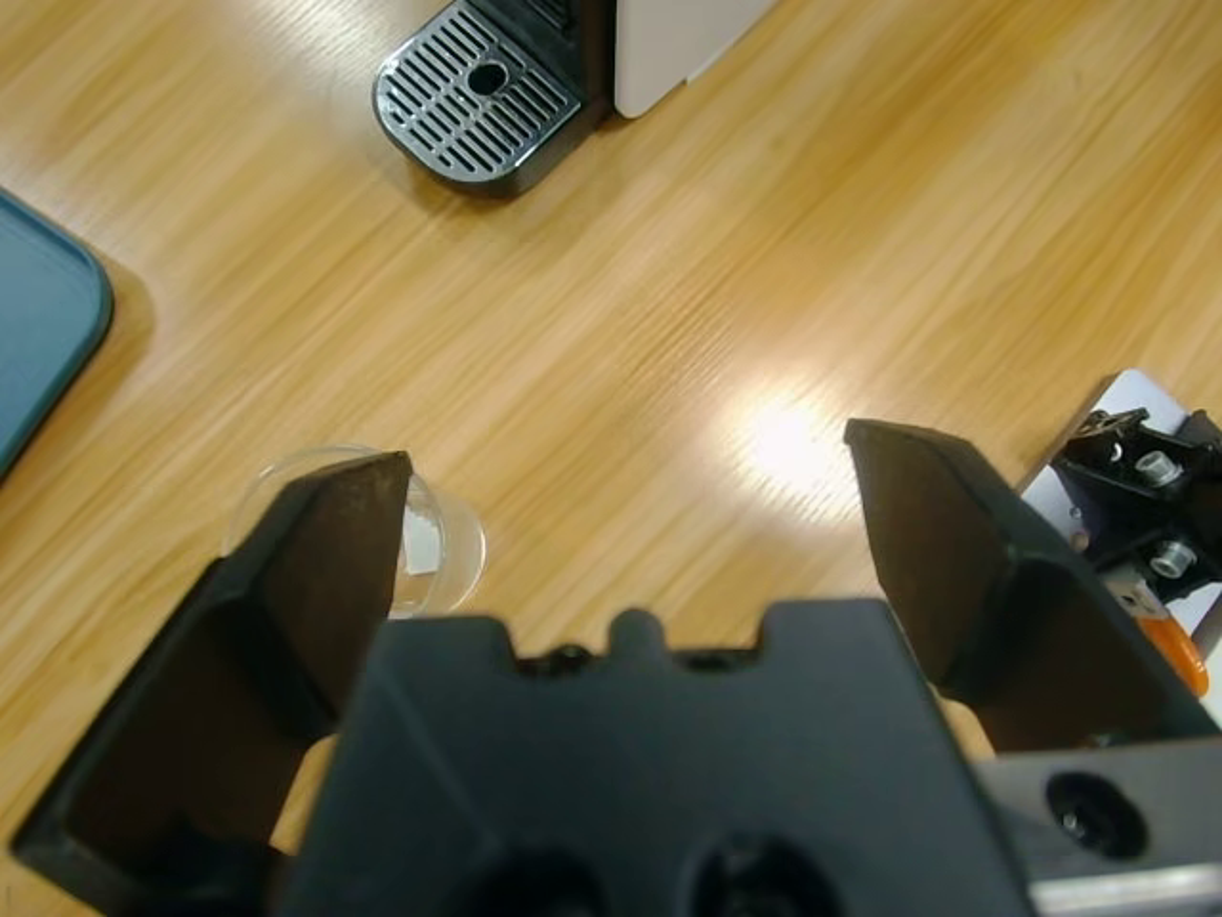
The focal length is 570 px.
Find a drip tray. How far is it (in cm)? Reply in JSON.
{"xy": [464, 96], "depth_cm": 26.8}
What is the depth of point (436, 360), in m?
0.282
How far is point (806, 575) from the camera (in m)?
0.280
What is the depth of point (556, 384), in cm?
28.3
